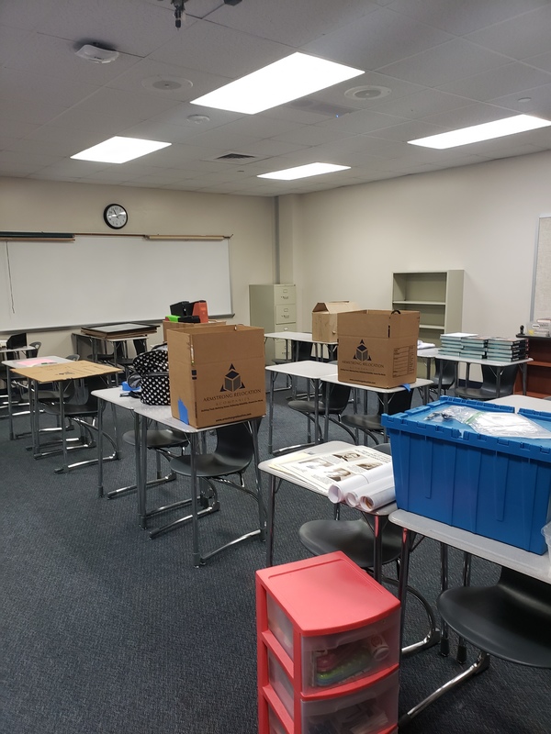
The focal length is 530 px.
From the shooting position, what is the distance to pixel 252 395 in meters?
2.85

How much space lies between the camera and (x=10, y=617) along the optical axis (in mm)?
2396

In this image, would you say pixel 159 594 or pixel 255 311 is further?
pixel 255 311

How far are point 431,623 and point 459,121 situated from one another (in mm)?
3974

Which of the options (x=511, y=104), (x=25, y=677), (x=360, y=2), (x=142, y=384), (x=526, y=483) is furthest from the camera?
(x=511, y=104)

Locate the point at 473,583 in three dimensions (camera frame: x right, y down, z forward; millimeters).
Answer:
(964, 1054, 2605)

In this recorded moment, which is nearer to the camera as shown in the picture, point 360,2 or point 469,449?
point 469,449

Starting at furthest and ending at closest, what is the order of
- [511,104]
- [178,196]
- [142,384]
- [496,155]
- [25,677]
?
[178,196]
[496,155]
[511,104]
[142,384]
[25,677]

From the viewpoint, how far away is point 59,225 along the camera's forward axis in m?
6.96

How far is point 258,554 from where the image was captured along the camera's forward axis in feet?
9.51

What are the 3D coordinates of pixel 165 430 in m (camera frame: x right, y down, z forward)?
(-0.76, 0.44, 3.72)

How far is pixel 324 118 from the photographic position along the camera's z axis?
4332 millimetres

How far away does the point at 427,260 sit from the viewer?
713cm

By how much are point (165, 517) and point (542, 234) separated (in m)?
5.03

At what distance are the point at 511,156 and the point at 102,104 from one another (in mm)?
4496

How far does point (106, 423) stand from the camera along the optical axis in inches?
217

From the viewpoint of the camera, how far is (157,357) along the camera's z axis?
3.27m

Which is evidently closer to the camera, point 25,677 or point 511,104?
point 25,677

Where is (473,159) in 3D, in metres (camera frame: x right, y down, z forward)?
(2.27, -2.39, 6.13)

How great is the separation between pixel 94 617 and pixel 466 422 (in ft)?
6.11

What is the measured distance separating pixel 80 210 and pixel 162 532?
17.6ft

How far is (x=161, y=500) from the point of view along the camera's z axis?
11.8 feet

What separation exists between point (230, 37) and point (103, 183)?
4.96 m
